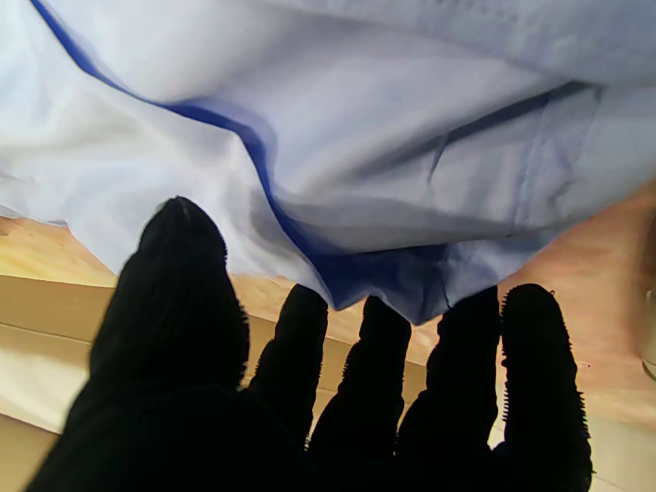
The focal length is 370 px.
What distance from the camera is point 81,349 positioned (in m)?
0.353

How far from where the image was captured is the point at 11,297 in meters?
0.429

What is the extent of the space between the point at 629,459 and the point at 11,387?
49.9 centimetres

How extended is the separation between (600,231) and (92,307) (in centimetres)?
44.7

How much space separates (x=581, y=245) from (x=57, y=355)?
427 mm

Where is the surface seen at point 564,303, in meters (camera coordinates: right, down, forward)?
(0.094, 0.023, 0.149)

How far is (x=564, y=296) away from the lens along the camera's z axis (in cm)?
14.6

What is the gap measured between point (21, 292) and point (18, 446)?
197 millimetres

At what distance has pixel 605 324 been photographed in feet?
0.494

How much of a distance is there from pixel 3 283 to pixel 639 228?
607 millimetres

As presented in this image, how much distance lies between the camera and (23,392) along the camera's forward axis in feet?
1.112

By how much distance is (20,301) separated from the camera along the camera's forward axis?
0.423 metres

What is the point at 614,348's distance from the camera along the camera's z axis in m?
0.162

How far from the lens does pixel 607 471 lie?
0.229 metres

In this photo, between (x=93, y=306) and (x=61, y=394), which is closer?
(x=61, y=394)

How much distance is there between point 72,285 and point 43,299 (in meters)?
0.031

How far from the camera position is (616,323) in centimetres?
14.8

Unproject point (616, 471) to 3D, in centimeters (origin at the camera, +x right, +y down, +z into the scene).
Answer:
(17.9, 14.0, 22.8)

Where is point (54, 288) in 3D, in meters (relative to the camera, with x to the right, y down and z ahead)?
(-0.325, 0.051, 0.434)
